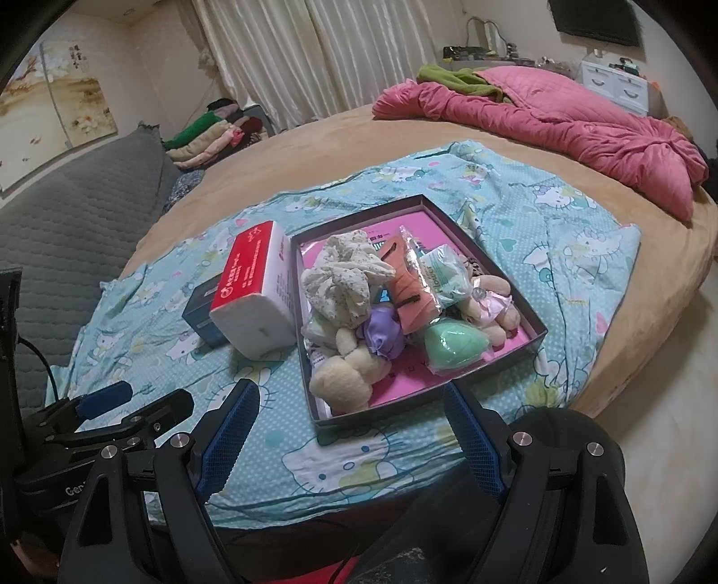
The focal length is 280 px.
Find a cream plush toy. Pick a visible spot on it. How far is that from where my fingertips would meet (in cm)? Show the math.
Where the fingertips would meet: at (356, 384), depth ≈ 12.9 cm
Cream plush toy: at (345, 378), depth ≈ 21.5 cm
Forward = object depth − fingertip depth = 21.5 − 12.9 = 8.6 cm
Right of the fingertips ≈ -0.8 cm
Down from the fingertips ≈ 1.9 cm
Distance = √(forward² + right² + down²) = √(8.6² + (-0.8)² + 1.9²) = 8.8 cm
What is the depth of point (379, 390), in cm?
25.2
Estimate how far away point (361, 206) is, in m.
0.509
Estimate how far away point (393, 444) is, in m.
0.223
